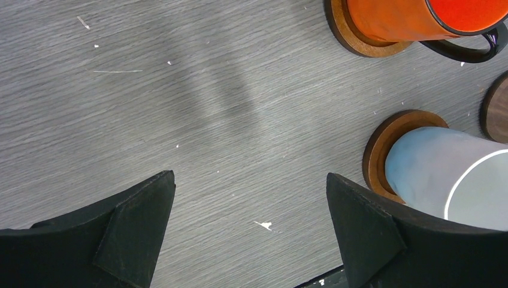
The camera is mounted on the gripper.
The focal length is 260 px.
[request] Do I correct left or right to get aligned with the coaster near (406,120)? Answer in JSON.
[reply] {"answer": "right"}
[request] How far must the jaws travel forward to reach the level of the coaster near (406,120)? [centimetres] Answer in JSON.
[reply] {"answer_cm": 11.2}
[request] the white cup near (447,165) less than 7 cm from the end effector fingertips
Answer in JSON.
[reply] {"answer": false}
